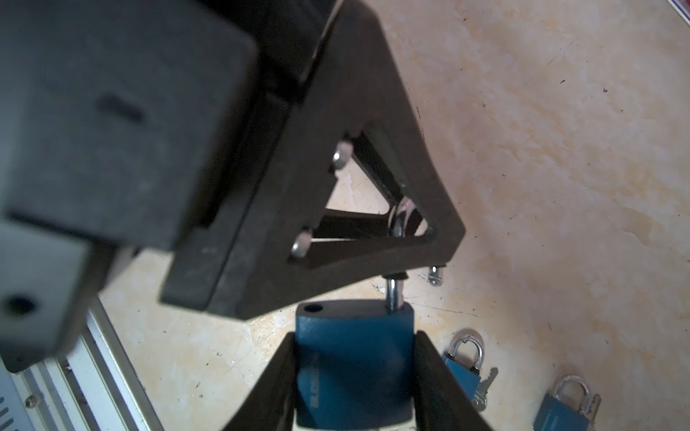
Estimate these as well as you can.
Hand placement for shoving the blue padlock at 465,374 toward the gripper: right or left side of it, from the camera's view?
Right
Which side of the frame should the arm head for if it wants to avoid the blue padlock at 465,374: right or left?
Left
